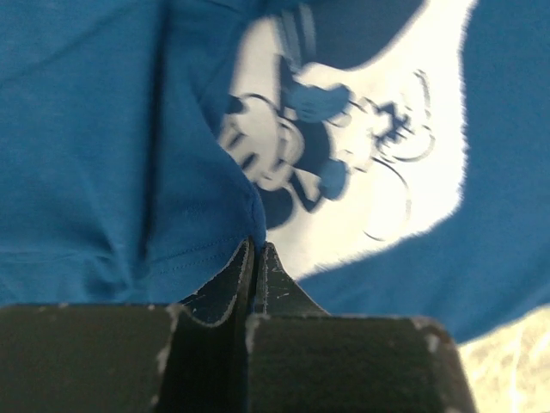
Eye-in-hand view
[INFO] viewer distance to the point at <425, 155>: 19 cm
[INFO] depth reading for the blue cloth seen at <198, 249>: 18 cm
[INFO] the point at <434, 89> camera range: 18 cm
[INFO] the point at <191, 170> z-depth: 17 cm
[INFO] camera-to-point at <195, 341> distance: 4 cm
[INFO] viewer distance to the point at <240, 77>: 16 cm
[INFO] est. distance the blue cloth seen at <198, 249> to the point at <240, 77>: 9 cm
